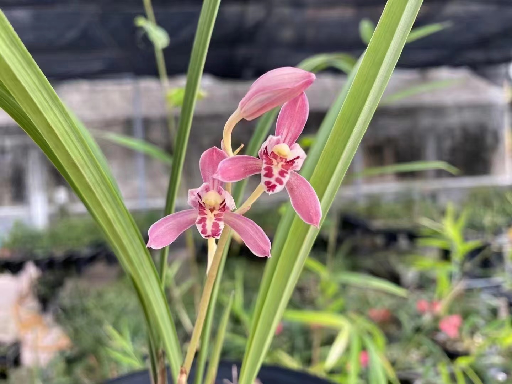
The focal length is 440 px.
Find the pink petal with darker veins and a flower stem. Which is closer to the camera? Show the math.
Pink petal with darker veins: at (304, 199), depth: about 16.1 cm
Flower stem: at (205, 300), depth: about 18.8 cm
Comparison: 16.1 < 18.8
Closer: pink petal with darker veins
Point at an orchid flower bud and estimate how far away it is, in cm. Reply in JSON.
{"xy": [267, 96], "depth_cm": 15.4}
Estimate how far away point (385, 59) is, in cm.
16.3
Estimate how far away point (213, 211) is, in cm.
16.7
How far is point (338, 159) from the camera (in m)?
0.177
